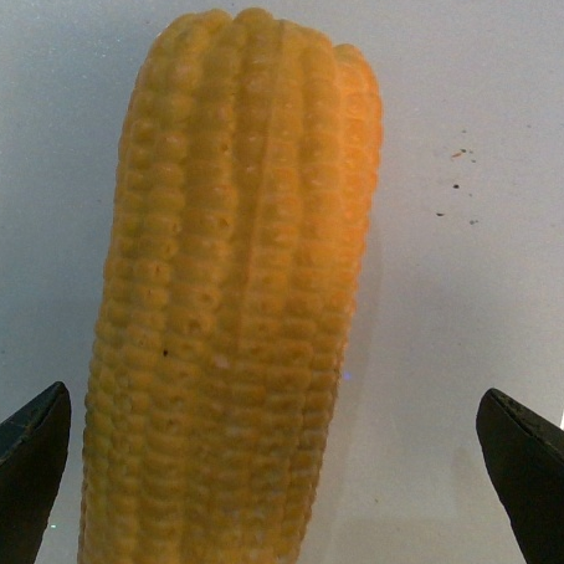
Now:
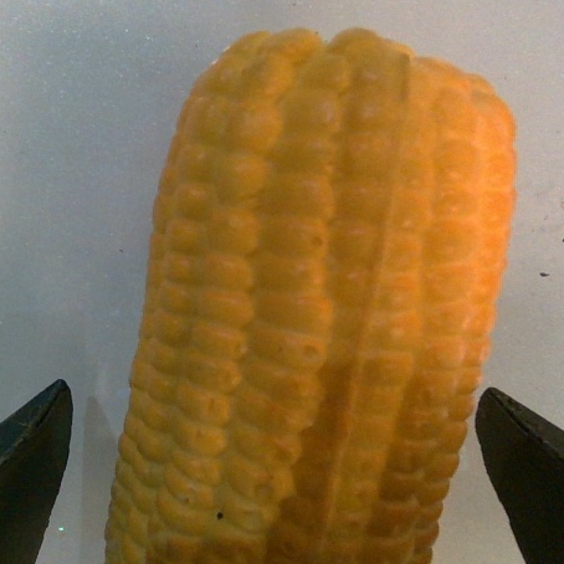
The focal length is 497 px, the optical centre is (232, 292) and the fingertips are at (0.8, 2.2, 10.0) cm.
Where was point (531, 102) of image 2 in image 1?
[417, 78]
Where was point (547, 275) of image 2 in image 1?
[443, 214]
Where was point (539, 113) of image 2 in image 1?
[426, 87]
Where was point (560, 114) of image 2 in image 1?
[443, 86]
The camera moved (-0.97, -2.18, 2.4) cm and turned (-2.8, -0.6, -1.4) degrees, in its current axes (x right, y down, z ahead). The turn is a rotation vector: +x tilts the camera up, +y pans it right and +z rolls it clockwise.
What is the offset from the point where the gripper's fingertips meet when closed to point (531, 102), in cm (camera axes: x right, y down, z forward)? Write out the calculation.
In image 1: (417, 78)
Lens distortion: small
Without the rotation = (417, 78) rotated by (2.8, 0.6, 1.4) degrees = (433, 52)
Parallax in x = 433 - 531 = -98 px
Pixels from centre = 433 - 232 = 201 px
Depth = (focal length * move right - pixels from centre * move ahead) / parallax = (497 * (-0.97) - 201 * 2.4) / (-98) = (-482.09 - 482.4) / (-98) = -964.49 / (-98) = 9.8 cm
Right of the camera = (x - centre x) * depth / focal length = (531 - 232) * 9.8 / 497 = 5.9 cm
Down from the camera = (y - centre y) * depth / focal length = (102 - 292) * 9.8 / 497 = -3.7 cm
Offset = (right, down, depth) - fingertips = (5.9, -3.7, 9.8) - (0.8, 2.2, 10.0) = (5.1, -5.9, -0.2) cm
Between the fingers? no
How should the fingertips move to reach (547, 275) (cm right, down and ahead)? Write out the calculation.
In image 1: (443, 214)
Lens distortion: small
Without the rotation = (443, 214) rotated by (2.8, 0.6, 1.4) degrees = (453, 194)
Parallax in x = 453 - 547 = -94 px
Pixels from centre = 453 - 232 = 221 px
Depth = (focal length * move right - pixels from centre * move ahead) / parallax = (497 * (-0.97) - 221 * 2.4) / (-94) = (-482.09 - 530.4) / (-94) = -1012.49 / (-94) = 10.8 cm
Right of the camera = (x - centre x) * depth / focal length = (547 - 232) * 10.8 / 497 = 6.8 cm
Down from the camera = (y - centre y) * depth / focal length = (275 - 292) * 10.8 / 497 = -0.4 cm
Offset = (right, down, depth) - fingertips = (6.8, -0.4, 10.8) - (0.8, 2.2, 10.0) = (6.0, -2.6, 0.8) cm
Between the fingers? no
